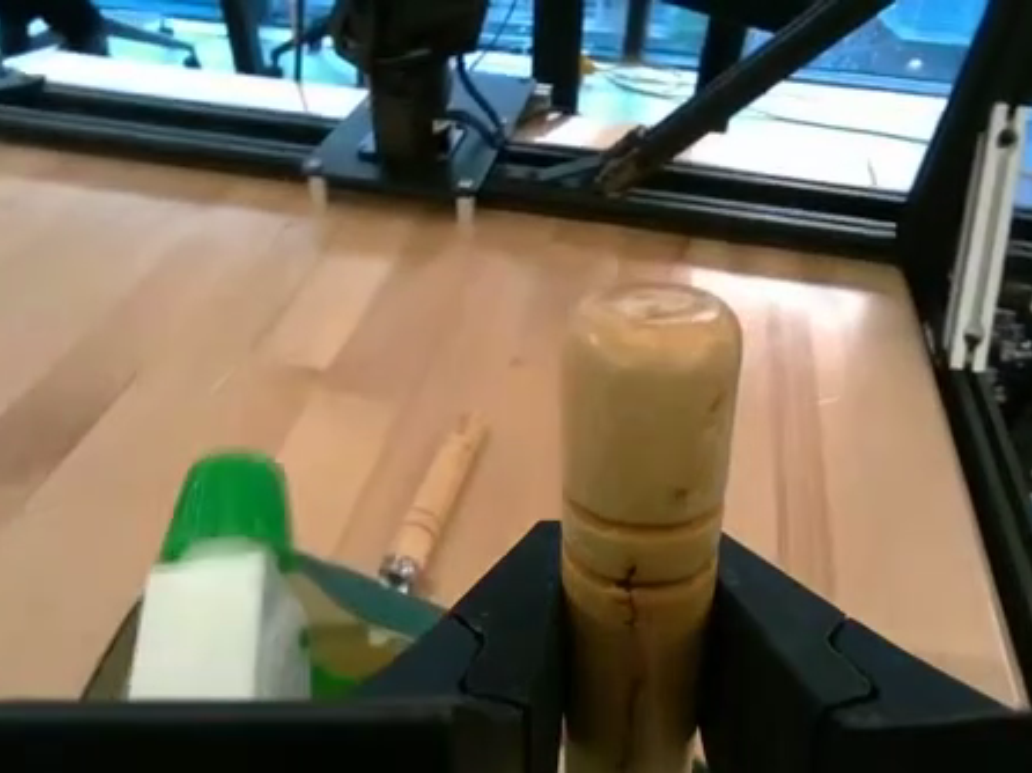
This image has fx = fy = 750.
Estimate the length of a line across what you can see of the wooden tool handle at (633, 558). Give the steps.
True size ≈ 1.6 cm
Endpoints: (564, 551), (716, 568)
Apparent size = √((716 − 564)² + (568 − 551)²) = 153 px
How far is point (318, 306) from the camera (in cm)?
43.9
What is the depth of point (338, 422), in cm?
37.3
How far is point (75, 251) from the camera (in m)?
0.47
